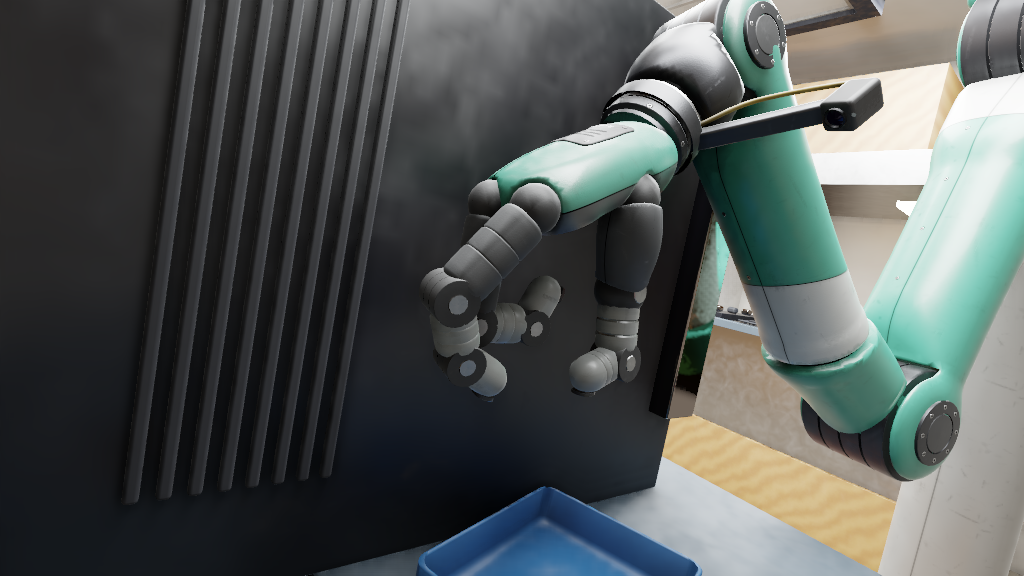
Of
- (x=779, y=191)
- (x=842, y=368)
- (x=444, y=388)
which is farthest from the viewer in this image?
(x=842, y=368)

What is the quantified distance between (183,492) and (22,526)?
0.175 feet

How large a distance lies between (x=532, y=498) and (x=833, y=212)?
3.455 metres

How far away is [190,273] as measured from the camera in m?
0.207

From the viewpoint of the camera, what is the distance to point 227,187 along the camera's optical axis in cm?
21.3

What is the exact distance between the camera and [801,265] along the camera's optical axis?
353 mm

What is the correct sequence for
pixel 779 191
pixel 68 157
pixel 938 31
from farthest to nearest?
pixel 938 31, pixel 779 191, pixel 68 157

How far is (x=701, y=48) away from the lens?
11.27 inches

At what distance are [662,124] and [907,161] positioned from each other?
2.580m

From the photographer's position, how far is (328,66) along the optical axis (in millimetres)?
229

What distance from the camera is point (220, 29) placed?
19.9cm

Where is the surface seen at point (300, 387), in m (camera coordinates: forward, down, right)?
(0.248, 0.051, -0.109)

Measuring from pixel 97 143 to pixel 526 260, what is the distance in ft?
0.725

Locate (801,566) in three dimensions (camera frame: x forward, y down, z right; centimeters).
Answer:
(37.8, 21.9, 22.8)

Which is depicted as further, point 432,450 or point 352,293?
point 432,450

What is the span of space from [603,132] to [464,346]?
0.140m

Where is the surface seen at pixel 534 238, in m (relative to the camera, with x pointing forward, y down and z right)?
(0.211, -0.022, 0.010)

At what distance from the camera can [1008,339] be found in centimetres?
58.4

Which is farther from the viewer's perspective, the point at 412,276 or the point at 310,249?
the point at 412,276

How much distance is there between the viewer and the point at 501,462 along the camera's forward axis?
34.1 cm

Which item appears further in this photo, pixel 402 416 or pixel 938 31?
pixel 938 31

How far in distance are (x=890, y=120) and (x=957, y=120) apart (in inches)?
108.87

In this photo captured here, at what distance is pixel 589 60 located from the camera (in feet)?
1.061
